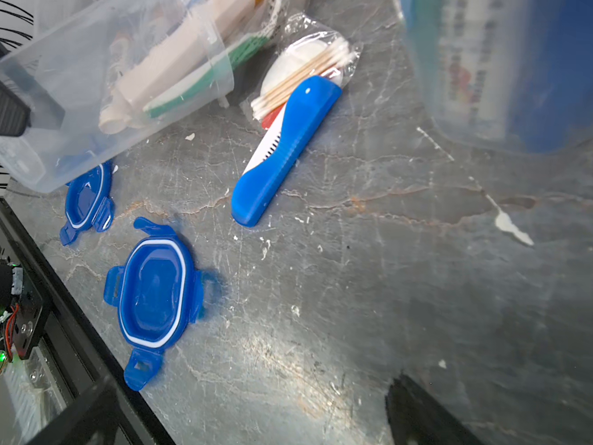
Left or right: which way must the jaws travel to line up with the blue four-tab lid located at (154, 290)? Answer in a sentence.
For the blue four-tab lid located at (154, 290), it's left.

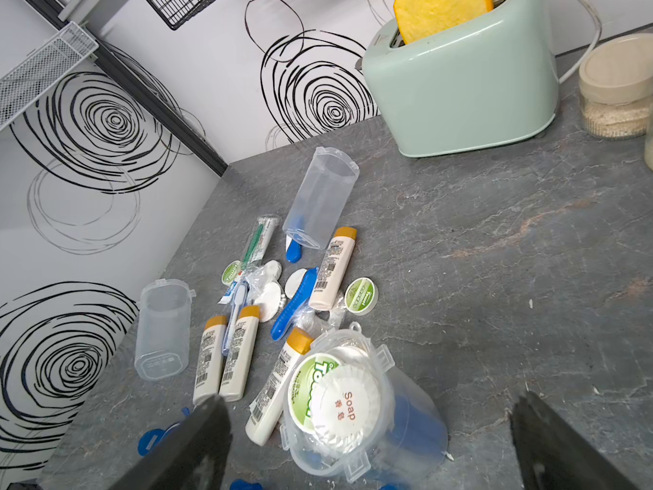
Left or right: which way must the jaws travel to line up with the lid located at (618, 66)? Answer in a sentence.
For the lid located at (618, 66), it's right.

